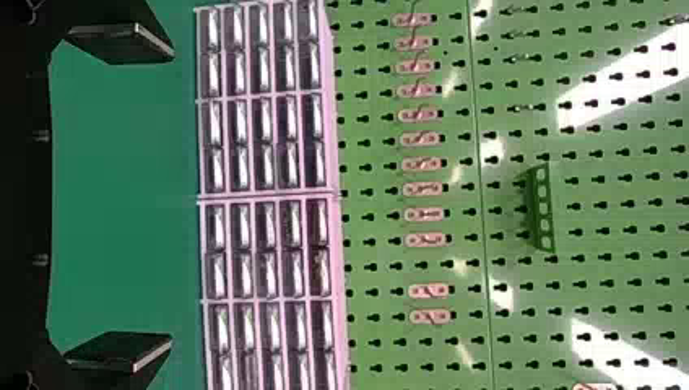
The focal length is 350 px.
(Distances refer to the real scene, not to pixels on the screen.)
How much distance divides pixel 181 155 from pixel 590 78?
2.517 feet

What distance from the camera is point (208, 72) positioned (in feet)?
1.884

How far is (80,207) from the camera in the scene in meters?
0.359

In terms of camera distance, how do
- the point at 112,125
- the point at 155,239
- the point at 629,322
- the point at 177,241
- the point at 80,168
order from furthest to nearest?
the point at 629,322 > the point at 177,241 > the point at 155,239 > the point at 112,125 > the point at 80,168

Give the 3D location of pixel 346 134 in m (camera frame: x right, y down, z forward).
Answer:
(0.001, -0.130, 0.713)

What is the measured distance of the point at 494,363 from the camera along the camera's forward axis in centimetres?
66.9

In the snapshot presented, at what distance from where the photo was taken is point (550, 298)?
2.182 ft

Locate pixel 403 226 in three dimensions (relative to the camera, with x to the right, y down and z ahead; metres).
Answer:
(0.113, 0.056, 0.695)

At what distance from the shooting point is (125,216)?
0.419 meters

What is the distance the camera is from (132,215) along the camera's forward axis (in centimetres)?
43.1

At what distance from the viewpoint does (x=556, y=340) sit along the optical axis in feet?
2.175

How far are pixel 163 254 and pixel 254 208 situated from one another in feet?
0.480

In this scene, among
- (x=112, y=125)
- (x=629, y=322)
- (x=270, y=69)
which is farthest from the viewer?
(x=629, y=322)

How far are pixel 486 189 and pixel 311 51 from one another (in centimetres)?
41.5

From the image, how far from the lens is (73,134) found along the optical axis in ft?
1.161

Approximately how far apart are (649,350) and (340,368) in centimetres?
58.0

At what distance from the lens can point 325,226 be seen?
0.550m

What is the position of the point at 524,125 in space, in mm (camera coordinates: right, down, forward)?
(348, -142, 683)

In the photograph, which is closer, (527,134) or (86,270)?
(86,270)

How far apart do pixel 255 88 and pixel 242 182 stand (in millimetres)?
157

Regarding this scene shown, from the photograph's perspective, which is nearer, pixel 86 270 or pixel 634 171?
pixel 86 270

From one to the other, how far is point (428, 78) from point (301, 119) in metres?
0.295

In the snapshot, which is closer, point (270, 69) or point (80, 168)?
point (80, 168)
